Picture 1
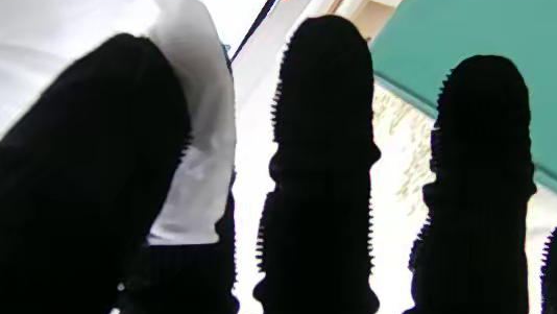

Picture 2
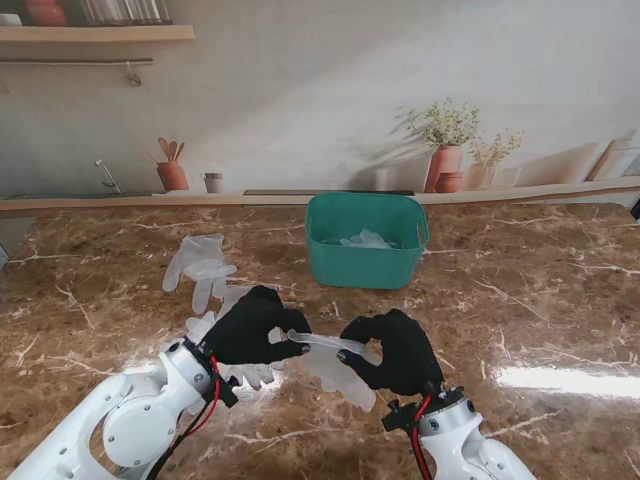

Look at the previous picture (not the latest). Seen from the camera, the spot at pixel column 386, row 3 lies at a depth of 0.986 meters.
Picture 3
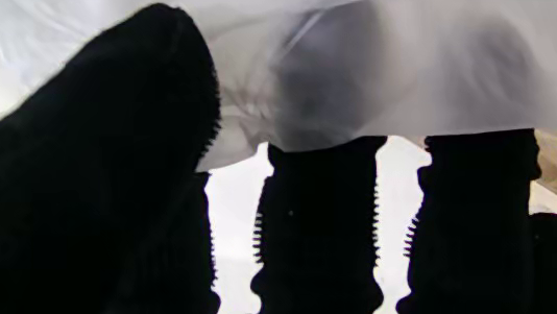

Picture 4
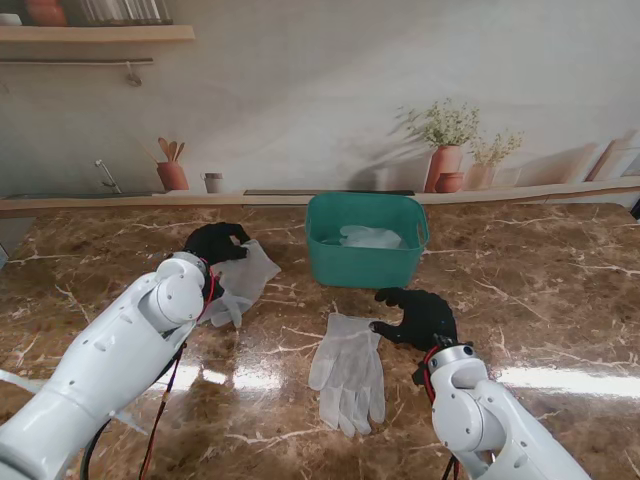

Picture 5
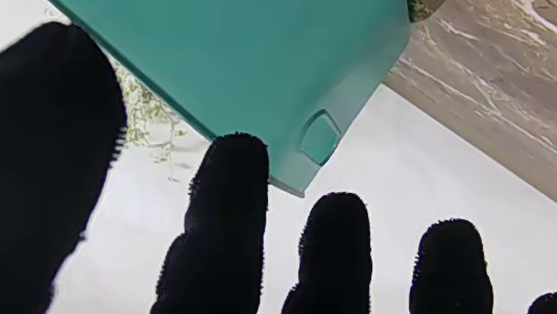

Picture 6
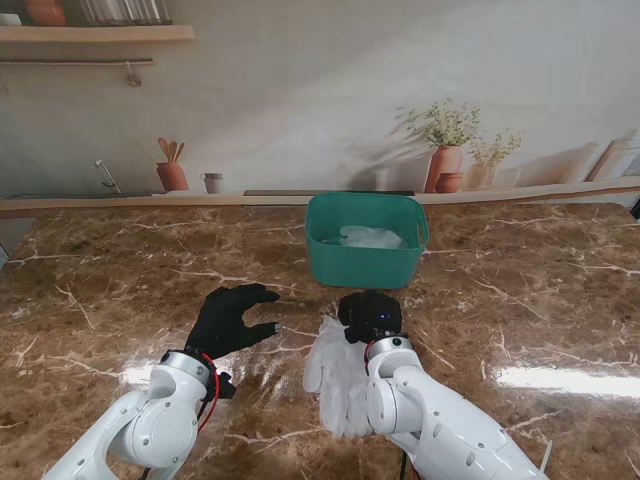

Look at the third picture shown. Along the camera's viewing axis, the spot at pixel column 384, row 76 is 0.114 meters out.
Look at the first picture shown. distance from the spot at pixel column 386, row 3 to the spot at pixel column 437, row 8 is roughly 0.633 meters
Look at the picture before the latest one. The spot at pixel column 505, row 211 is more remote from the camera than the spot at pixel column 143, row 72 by 0.290 meters.
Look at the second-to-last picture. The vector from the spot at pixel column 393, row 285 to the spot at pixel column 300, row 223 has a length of 0.125 meters.
